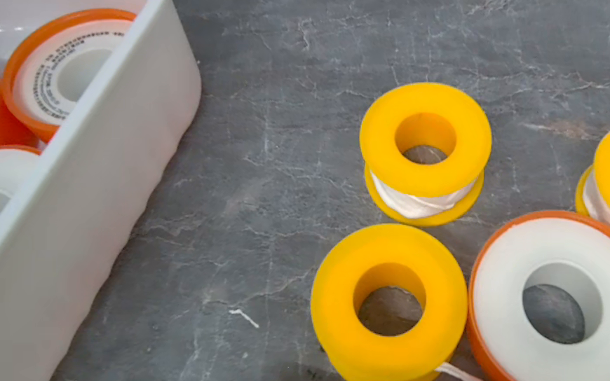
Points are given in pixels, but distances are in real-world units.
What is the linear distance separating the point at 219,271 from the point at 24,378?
72mm

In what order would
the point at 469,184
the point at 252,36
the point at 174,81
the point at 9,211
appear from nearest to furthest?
the point at 9,211
the point at 469,184
the point at 174,81
the point at 252,36

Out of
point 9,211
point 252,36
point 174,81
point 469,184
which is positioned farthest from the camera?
point 252,36

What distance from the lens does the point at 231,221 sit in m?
0.230

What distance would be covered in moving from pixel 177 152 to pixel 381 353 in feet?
0.477

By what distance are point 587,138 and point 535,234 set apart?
77mm

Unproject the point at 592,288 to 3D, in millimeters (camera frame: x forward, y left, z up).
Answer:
(159, -110, -35)

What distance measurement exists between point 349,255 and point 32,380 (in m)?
0.118

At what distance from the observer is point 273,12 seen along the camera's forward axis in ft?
0.974

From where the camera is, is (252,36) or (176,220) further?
(252,36)

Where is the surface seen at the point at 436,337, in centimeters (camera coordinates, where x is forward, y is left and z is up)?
(16.0, -4.7, -4.9)

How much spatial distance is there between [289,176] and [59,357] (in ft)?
0.368

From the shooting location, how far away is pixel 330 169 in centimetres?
23.4

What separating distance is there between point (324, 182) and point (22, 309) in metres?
0.119

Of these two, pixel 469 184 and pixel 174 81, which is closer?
pixel 469 184

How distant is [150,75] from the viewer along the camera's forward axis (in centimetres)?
21.0

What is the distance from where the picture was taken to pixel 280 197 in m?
0.231

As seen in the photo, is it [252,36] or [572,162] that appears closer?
[572,162]

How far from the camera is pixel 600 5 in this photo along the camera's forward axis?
255mm

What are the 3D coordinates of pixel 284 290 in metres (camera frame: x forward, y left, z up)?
(0.207, 0.007, -0.040)

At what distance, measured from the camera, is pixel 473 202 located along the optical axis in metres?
0.209

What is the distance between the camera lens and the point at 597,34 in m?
0.245

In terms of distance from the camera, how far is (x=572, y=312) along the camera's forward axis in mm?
175
